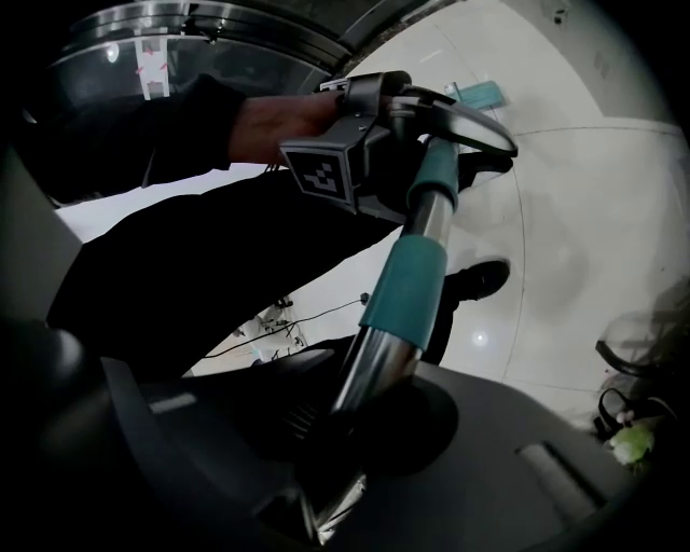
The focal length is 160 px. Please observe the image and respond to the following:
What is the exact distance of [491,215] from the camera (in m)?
0.389

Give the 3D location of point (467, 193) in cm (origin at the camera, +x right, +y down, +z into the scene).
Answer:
(40.2, -26.8, 43.3)

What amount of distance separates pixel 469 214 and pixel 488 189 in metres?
0.103

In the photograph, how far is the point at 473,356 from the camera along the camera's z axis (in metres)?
0.465

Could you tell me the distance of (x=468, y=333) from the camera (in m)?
0.478

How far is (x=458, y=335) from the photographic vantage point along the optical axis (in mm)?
506

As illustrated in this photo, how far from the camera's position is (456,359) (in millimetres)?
516

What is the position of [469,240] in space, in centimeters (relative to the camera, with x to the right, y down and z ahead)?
(40.7, -11.0, 45.6)

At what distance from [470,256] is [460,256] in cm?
3.3

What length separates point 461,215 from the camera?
461mm

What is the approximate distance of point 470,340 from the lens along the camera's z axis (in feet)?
1.550

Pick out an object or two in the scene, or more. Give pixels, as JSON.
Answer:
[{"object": "teal sleeve", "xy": [403, 274]}]

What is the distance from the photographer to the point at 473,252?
449mm
